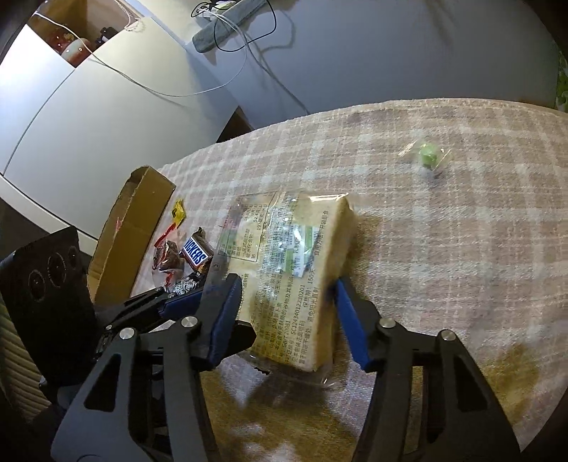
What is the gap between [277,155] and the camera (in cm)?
23.1

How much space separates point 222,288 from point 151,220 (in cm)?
29.3

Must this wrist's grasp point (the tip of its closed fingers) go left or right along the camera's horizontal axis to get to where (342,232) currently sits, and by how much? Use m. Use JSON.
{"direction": "right", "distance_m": 0.031}

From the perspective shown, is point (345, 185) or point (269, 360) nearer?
point (269, 360)

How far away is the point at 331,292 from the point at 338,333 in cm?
3.3

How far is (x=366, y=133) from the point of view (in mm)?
179

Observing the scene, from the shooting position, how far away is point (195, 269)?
0.622 feet

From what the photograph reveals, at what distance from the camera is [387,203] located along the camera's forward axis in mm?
142

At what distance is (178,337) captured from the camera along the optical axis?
2.51 inches

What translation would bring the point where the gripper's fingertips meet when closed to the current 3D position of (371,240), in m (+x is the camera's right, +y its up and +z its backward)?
(0.057, 0.026, -0.008)

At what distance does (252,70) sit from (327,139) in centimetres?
56.4

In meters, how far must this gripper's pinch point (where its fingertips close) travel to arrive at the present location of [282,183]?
0.11

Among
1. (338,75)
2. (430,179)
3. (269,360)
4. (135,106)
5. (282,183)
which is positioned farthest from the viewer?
(338,75)

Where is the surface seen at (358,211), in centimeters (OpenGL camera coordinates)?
(5.3, 0.9, -15.2)

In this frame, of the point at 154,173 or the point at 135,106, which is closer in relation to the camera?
the point at 154,173

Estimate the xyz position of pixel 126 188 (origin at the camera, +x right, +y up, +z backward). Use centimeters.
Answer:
(-36.6, 8.1, -40.1)

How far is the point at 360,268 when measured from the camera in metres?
0.13

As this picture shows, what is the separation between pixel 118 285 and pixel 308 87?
27.54 inches

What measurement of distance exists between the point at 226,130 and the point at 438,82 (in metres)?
0.74

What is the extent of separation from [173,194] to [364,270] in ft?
1.09

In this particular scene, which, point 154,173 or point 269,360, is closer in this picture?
point 269,360

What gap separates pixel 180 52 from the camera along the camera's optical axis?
0.48 m

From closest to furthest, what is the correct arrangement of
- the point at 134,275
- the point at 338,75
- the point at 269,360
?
the point at 269,360 → the point at 134,275 → the point at 338,75

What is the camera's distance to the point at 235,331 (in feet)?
0.33

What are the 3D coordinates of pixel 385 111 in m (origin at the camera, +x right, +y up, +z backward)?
(0.098, 0.110, -0.176)

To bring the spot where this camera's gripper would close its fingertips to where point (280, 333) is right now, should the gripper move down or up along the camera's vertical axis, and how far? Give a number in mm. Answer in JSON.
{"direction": "down", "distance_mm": 23}

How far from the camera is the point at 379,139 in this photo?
6.59 inches
